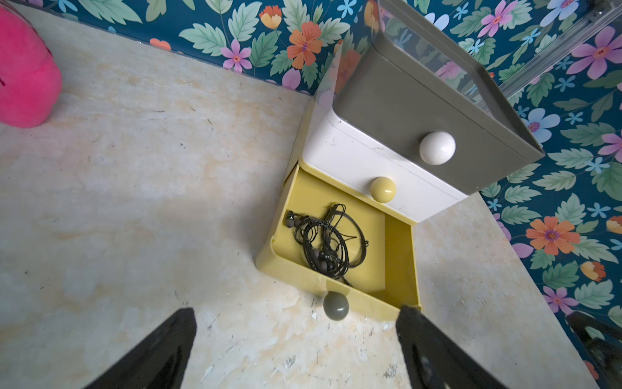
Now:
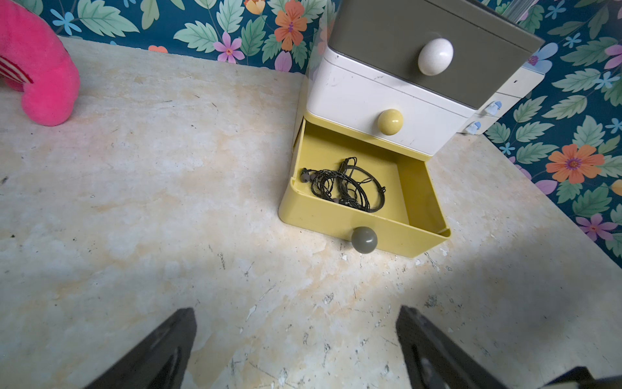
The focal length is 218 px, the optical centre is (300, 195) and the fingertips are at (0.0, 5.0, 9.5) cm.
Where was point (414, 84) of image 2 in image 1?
[412, 161]
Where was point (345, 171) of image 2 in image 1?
[332, 218]
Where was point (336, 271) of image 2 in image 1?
[303, 330]
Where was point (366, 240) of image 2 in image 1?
[338, 308]
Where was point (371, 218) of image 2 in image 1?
[345, 288]
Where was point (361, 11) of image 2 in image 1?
[369, 89]
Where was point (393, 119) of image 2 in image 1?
[386, 189]
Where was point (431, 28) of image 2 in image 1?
[437, 120]
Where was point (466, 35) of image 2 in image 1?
[470, 133]
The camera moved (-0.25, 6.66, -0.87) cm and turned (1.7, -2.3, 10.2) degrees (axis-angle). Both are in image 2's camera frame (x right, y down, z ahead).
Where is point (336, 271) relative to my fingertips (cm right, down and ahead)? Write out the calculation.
Same point in image 1: (303, 330)
Lens distortion: small
Corrected for the turn = (303, 330) rotated by (-1.7, 2.3, -10.2) degrees = (337, 336)
Shift in y = 336 - 271 = 65 px
Pixels from centre = 336 - 195 = 141 px
Depth = (focal length * move down - pixels from centre * move ahead) / shift = (218 * 6.66 - 141 * (-0.87)) / 65 = (1451.88 - (-122.67)) / 65 = 1574.55 / 65 = 24.2 cm
Right of the camera ~ 4.0 cm
Down from the camera ~ 7.8 cm
From the fingertips = (right, down, depth) - fingertips = (4.0, 7.8, 24.2) - (0.0, 5.0, 9.5) = (4.0, 2.8, 14.7) cm
Between the fingers? no
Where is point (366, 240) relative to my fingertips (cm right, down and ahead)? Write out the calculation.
Same point in image 1: (338, 308)
Lens distortion: small
Corrected for the turn = (338, 308) rotated by (-1.7, 2.3, -10.2) degrees = (368, 308)
Shift in y = 308 - 240 = 68 px
Pixels from centre = 308 - 195 = 113 px
Depth = (focal length * move down - pixels from centre * move ahead) / shift = (218 * 6.66 - 113 * (-0.87)) / 68 = (1451.88 - (-98.31)) / 68 = 1550.19 / 68 = 22.8 cm
Right of the camera ~ 6.9 cm
Down from the camera ~ 4.4 cm
From the fingertips = (right, down, depth) - fingertips = (6.9, 4.4, 22.8) - (0.0, 5.0, 9.5) = (6.9, -0.6, 13.3) cm
Between the fingers? no
